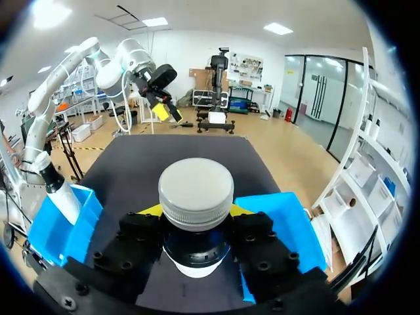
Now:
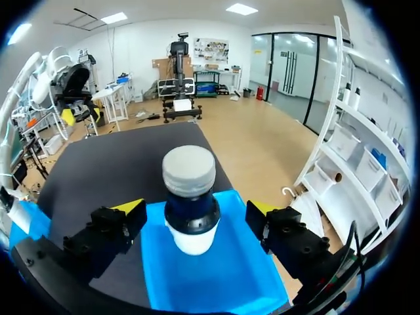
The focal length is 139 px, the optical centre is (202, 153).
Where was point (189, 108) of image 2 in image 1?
[223, 122]
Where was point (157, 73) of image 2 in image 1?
[192, 83]
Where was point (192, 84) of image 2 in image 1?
[226, 98]
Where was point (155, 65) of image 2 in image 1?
[192, 74]
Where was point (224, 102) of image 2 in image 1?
[254, 119]
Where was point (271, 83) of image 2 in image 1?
[300, 106]
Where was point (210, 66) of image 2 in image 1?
[244, 83]
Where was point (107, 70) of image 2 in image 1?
hidden
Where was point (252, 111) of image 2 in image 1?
[280, 132]
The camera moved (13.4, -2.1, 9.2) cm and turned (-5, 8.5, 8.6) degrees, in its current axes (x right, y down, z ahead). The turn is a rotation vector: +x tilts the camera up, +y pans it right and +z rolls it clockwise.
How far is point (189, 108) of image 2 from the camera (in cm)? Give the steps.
In image 1: (223, 122)
Lens distortion: small
Corrected for the turn = (223, 122) rotated by (5, -8.5, -8.6) degrees = (197, 108)
Shift in x = 197 - 189 = 8 px, too small to triangulate
Estimated depth ≈ 231.8 cm
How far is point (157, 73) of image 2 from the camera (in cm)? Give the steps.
In image 1: (192, 83)
Lens distortion: too large to triangulate
Estimated depth ≈ 330.4 cm
